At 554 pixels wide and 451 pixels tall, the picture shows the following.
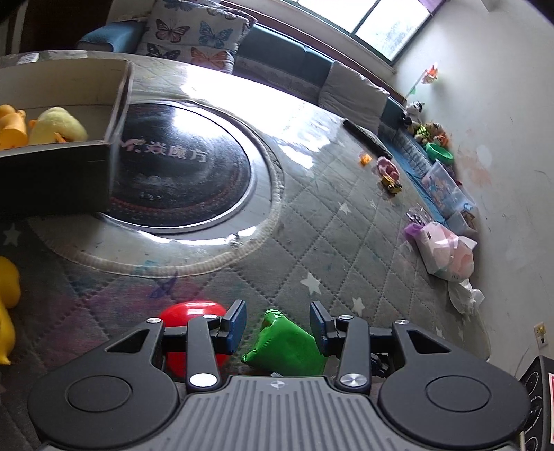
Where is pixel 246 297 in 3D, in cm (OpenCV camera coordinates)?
(-2.7, 4.4, 20.4)

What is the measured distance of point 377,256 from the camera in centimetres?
33.0

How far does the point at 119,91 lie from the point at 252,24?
1.63m

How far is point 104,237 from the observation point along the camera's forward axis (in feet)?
0.56

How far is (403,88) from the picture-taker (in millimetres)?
2218

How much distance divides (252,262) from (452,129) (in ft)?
7.93

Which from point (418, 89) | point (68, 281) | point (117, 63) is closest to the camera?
point (68, 281)

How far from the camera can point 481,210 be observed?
1550 mm

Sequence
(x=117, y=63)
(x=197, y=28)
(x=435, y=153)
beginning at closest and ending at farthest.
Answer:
(x=117, y=63) < (x=197, y=28) < (x=435, y=153)

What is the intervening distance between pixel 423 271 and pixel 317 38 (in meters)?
2.55

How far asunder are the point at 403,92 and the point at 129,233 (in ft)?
9.88

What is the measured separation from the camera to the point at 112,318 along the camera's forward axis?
0.14 metres

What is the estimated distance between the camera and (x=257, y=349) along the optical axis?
15.6 centimetres

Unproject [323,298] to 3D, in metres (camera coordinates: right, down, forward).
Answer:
(0.043, 0.053, 0.242)

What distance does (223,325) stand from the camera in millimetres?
108

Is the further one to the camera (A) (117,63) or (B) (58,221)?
(A) (117,63)

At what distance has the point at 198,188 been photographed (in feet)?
0.83

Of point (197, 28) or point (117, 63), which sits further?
point (197, 28)

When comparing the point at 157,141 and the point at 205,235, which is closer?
the point at 205,235

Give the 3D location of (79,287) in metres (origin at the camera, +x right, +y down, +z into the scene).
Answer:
(-0.141, 0.031, 0.139)

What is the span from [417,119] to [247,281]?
8.500ft

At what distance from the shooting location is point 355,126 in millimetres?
617

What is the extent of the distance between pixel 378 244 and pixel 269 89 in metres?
0.44
